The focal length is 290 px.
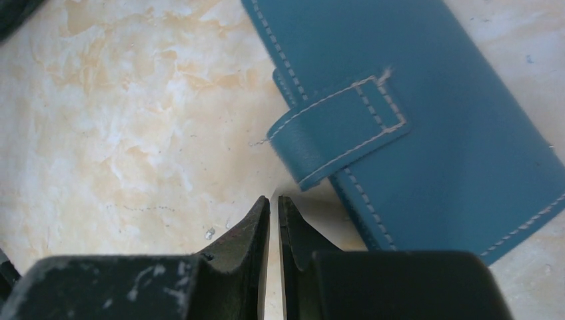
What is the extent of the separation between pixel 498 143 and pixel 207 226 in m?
0.150

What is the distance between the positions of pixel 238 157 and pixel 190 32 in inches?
3.32

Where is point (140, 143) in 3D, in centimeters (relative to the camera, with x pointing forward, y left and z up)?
(19.7, 9.8, 1.3)

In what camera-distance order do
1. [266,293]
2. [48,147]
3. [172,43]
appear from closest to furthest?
[266,293], [172,43], [48,147]

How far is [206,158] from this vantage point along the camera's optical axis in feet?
0.572

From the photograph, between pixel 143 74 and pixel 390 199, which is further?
pixel 143 74

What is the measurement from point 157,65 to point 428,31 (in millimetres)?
160

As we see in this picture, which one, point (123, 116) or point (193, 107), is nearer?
point (193, 107)

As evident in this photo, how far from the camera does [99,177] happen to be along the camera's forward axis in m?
0.218

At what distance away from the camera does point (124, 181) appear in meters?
0.206

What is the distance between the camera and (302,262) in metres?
0.067

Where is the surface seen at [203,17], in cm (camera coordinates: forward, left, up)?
(17.2, 4.8, 8.7)

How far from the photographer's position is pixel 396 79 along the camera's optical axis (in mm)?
97

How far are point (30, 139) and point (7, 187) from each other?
0.063 metres

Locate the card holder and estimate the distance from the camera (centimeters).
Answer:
(413, 101), 9.5 centimeters

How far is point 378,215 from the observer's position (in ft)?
0.294

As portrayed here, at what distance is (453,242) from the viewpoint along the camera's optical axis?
88 mm

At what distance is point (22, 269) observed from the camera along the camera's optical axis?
0.890 ft
